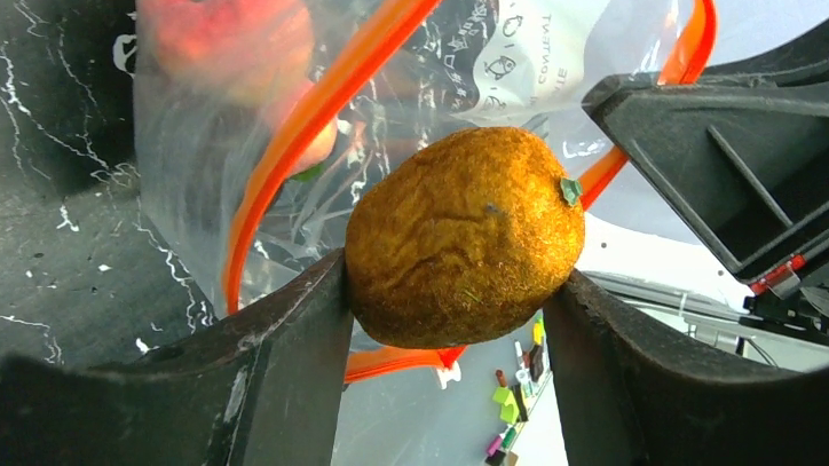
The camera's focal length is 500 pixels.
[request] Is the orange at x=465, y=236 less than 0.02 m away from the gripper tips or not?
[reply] No
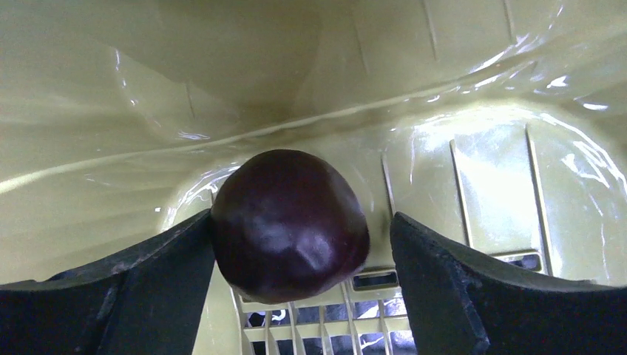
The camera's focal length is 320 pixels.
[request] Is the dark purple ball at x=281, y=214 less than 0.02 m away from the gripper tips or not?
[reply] No
